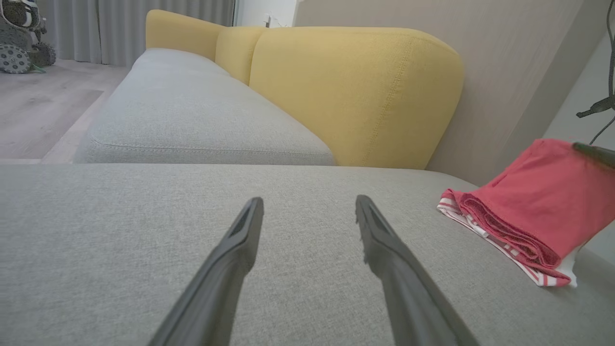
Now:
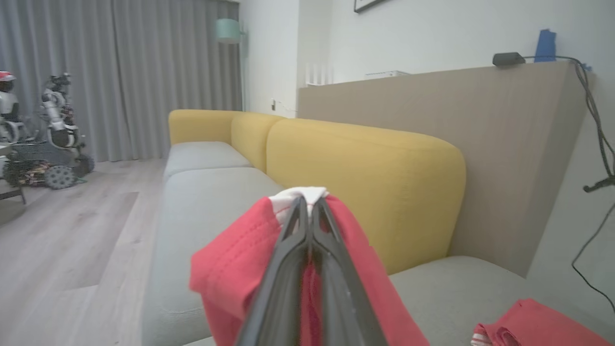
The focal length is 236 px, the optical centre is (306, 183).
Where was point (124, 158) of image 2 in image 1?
[92, 60]
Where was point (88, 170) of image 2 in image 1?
[48, 62]
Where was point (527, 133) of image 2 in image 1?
[536, 46]
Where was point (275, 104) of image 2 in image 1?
[269, 21]
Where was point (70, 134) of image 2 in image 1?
[27, 12]
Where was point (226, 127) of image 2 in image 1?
[211, 42]
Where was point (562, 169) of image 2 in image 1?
[556, 104]
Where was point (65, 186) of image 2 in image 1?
[19, 71]
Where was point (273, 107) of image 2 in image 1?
[267, 25]
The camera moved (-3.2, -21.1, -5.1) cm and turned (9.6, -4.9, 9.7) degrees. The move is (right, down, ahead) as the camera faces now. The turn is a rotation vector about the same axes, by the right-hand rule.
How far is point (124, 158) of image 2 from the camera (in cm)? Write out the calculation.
Match in image 1: (92, 60)
Lens distortion: too large to triangulate
Depth ≈ 294.7 cm
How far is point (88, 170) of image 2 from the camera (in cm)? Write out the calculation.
Match in image 1: (48, 62)
Lens distortion: too large to triangulate
Depth ≈ 230.1 cm
